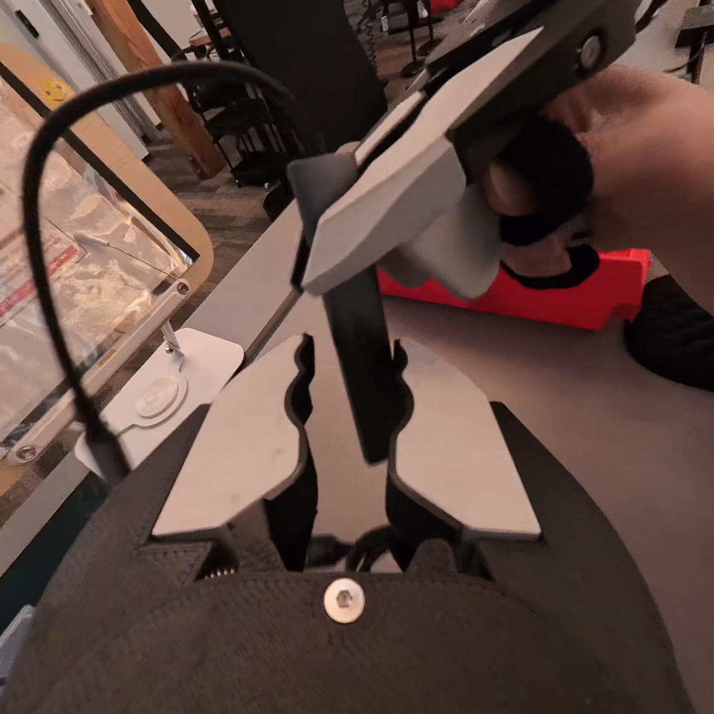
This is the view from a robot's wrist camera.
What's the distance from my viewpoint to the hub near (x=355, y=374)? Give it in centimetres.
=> 12.5 cm
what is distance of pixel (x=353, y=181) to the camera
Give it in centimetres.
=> 10.9 cm
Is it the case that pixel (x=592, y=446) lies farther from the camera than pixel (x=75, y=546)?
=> yes
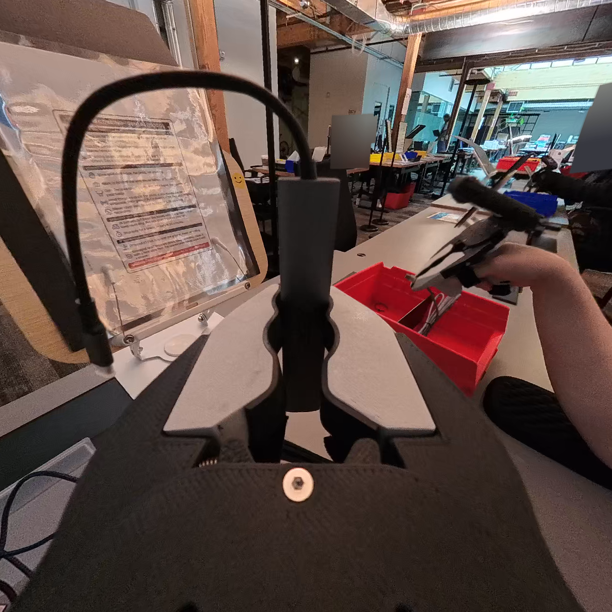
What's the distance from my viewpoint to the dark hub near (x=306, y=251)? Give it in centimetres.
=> 9.8 cm
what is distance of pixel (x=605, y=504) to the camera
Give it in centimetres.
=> 31.5 cm
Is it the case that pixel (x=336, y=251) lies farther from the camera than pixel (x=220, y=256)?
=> yes
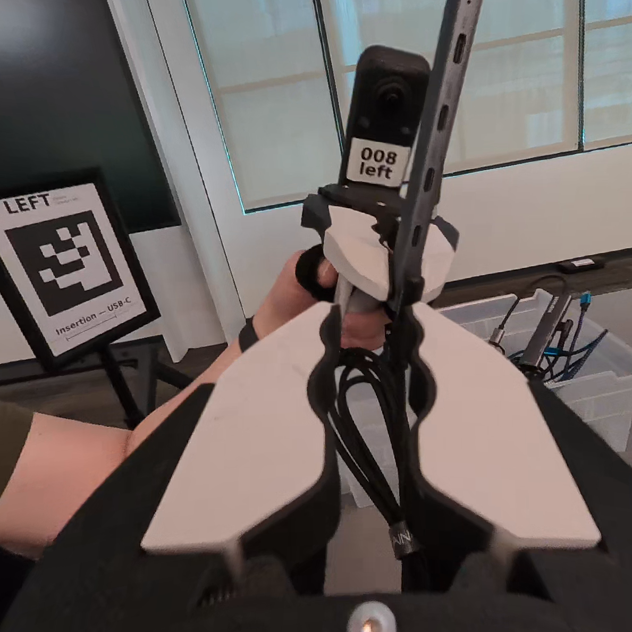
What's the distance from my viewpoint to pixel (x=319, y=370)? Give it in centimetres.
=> 9.9 cm
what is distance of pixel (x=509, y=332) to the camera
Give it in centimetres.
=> 53.4 cm
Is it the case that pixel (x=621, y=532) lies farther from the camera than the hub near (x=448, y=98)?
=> no
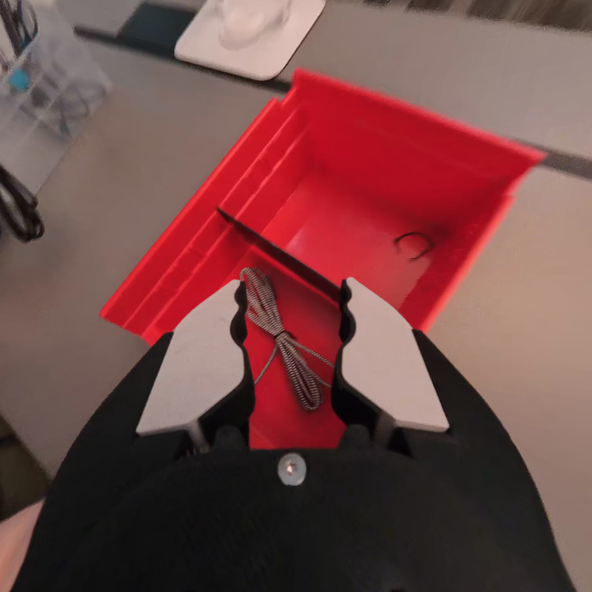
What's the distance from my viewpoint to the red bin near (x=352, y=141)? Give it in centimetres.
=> 24.6 cm
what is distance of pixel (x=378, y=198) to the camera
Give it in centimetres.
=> 28.4 cm
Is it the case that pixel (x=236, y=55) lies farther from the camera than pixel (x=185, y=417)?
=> yes
